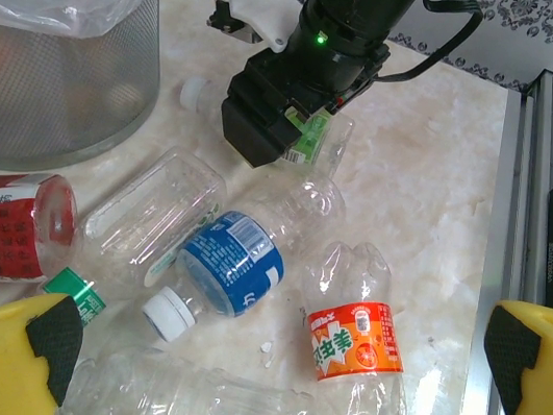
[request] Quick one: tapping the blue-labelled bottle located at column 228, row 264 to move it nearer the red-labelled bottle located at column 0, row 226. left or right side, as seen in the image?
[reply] Right.
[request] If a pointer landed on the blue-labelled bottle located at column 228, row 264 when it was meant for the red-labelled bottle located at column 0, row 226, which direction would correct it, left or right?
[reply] Left.
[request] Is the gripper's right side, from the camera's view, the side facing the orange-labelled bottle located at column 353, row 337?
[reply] Yes.
